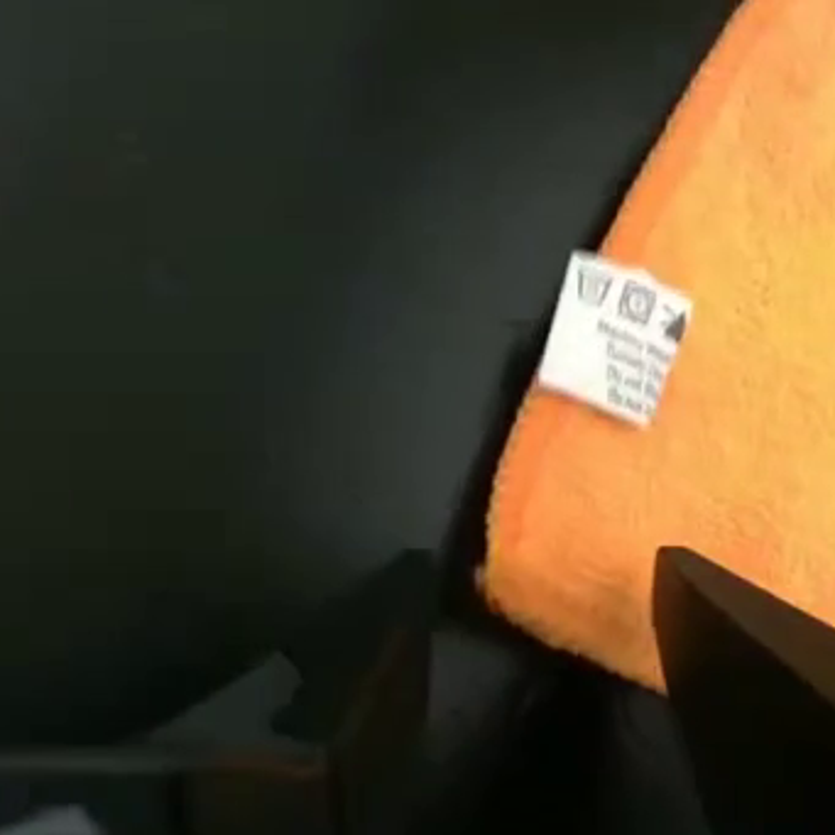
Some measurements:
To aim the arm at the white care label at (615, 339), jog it 0.01 m to the right and 0.03 m up.
